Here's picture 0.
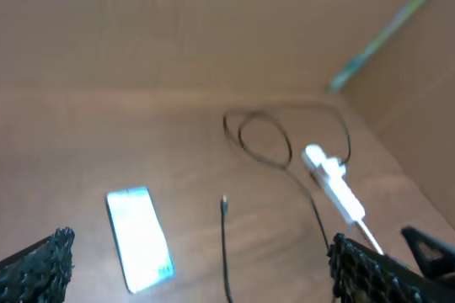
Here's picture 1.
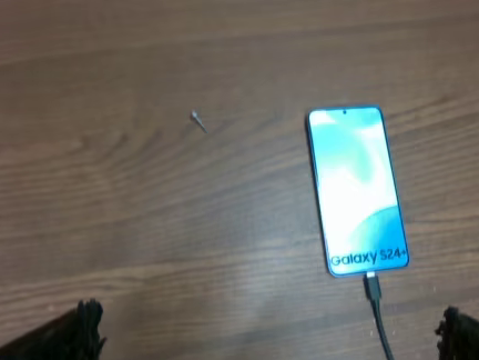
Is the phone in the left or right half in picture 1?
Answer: right
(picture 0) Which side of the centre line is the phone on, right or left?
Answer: left
